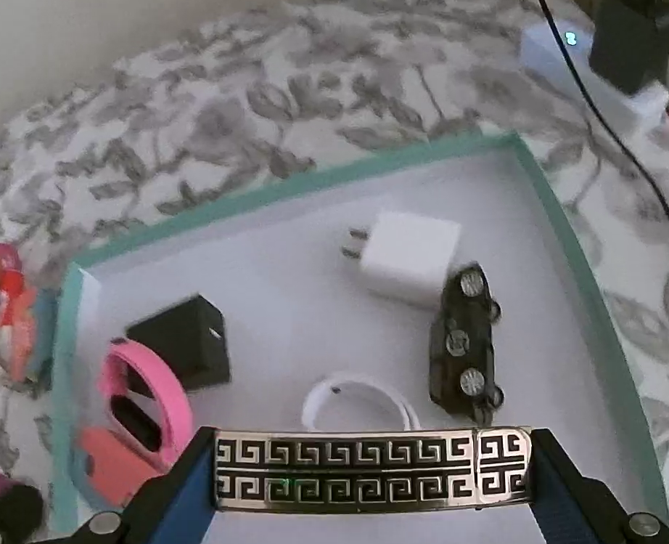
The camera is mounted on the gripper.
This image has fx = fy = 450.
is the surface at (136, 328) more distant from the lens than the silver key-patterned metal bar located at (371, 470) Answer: Yes.
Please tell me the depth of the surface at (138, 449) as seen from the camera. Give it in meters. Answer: Approx. 0.206 meters.
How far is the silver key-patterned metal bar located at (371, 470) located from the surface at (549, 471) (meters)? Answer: Approx. 0.042 meters.
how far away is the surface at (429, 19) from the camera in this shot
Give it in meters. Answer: Approx. 0.350 meters.
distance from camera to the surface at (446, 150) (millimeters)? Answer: Approx. 240 millimeters.
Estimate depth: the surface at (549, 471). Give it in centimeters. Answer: Approx. 8.6 centimeters.
